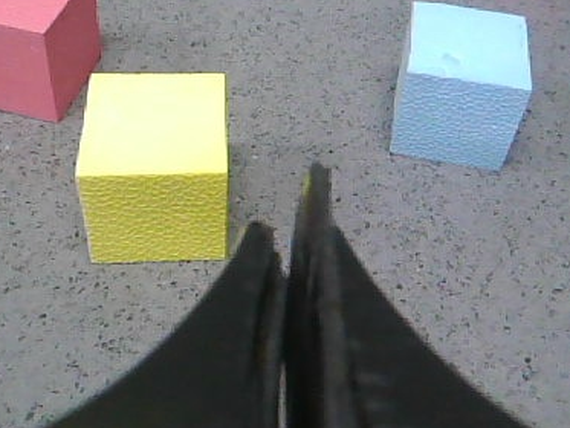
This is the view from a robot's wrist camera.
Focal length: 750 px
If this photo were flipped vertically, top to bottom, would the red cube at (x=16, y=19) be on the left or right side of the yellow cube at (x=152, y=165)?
left

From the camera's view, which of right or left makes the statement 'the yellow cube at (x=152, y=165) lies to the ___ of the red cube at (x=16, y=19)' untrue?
left

